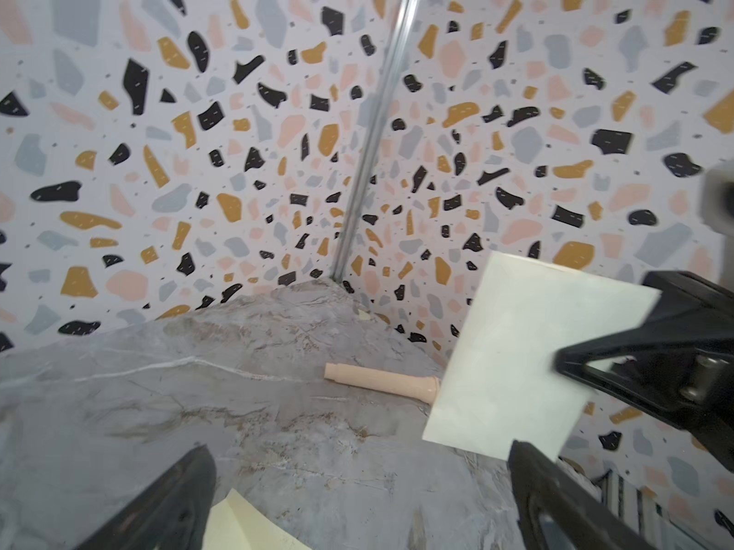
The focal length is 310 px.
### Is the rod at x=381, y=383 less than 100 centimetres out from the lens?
Yes.

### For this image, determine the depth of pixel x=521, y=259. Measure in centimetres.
It's about 16.8 centimetres away.

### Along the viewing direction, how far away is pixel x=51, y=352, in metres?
0.426 metres, roughly.

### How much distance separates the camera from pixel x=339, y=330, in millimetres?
It's 671 millimetres away.

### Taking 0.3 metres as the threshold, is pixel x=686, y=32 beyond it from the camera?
Yes.

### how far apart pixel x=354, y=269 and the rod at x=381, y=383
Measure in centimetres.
approx 39.5 centimetres

